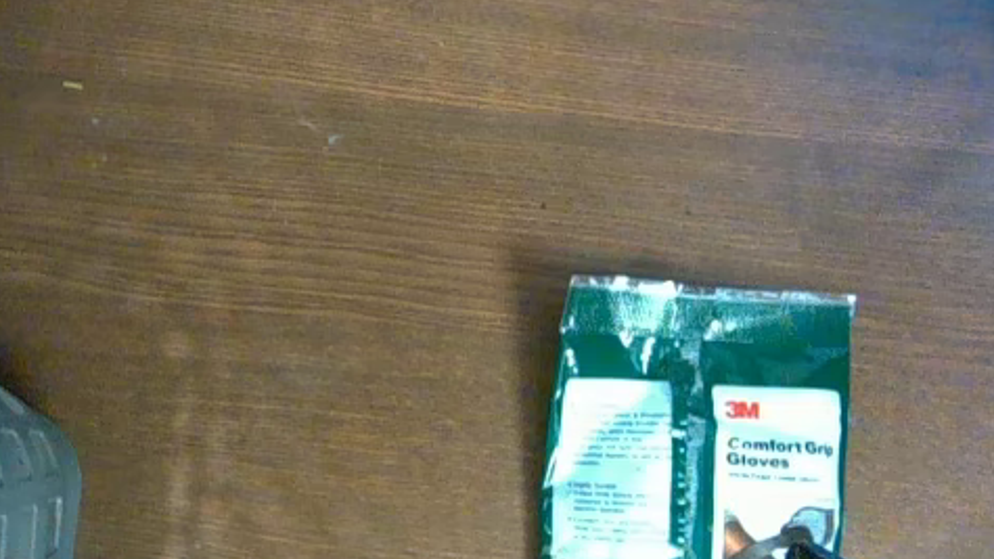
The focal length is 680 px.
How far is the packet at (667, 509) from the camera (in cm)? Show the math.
Real size ≈ 13.0 cm
Edge pixels: (542, 502), (839, 519)
Size in pixels = √((839 − 542)² + (519 − 502)²) = 297 px
Depth = focal length × real size ÷ size in pixels = 680 × 13.0 ÷ 297 = 29.8 cm
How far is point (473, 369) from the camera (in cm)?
31.4
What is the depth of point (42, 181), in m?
0.323
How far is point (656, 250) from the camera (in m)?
0.317
